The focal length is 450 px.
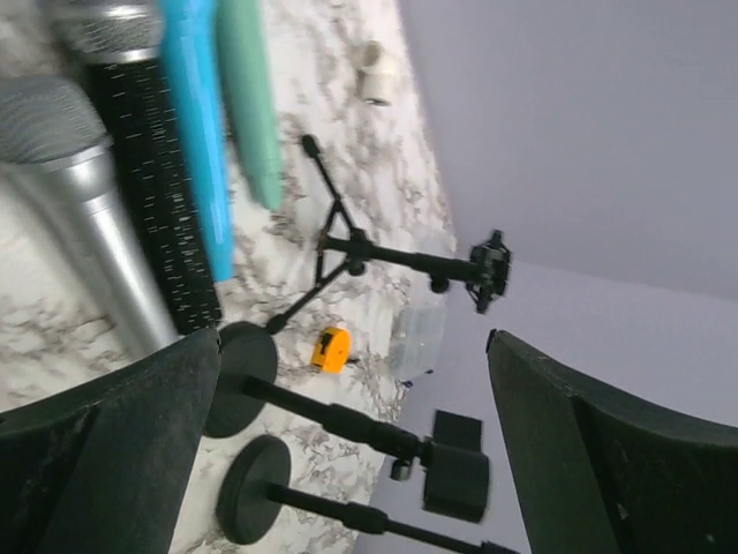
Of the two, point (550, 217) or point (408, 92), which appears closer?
point (408, 92)

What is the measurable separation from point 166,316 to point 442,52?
0.511 metres

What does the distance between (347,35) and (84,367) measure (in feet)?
1.323

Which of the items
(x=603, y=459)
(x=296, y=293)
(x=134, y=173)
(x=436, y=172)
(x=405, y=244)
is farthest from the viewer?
(x=436, y=172)

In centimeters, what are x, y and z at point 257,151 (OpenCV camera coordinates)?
(-9.1, -10.4, 35.8)

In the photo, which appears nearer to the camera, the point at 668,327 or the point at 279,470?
the point at 279,470

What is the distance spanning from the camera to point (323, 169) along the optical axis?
0.452m

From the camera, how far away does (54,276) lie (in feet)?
0.861

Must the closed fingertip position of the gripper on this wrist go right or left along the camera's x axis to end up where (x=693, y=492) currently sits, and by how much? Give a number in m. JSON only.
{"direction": "right", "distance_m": 0.046}

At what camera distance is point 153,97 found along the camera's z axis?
0.251 m

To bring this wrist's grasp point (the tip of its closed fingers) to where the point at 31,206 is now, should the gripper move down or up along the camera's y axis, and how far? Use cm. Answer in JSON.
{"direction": "up", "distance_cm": 6.0}

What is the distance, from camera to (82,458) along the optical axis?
7.9 centimetres

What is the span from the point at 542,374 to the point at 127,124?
250mm

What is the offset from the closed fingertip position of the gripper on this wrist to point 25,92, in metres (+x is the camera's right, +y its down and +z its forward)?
(-0.149, -0.104, 0.051)

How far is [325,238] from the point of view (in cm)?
48.6

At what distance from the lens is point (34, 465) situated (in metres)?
0.068

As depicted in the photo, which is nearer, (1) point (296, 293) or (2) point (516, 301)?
(1) point (296, 293)

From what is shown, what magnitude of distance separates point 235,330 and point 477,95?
0.488m

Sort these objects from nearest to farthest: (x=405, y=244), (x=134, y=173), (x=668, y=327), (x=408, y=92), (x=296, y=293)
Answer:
(x=134, y=173) → (x=296, y=293) → (x=408, y=92) → (x=405, y=244) → (x=668, y=327)

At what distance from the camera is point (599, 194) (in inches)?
29.49

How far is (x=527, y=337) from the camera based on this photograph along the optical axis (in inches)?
38.17

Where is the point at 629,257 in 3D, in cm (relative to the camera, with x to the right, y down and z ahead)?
(50.2, -4.8, 87.7)

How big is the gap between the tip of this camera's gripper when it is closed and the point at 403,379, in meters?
0.669

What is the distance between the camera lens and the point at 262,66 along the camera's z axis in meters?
0.330

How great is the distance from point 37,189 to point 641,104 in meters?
0.645

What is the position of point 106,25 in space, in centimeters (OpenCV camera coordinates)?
(-12.9, -12.5, 21.7)

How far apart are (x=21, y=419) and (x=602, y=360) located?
0.993m
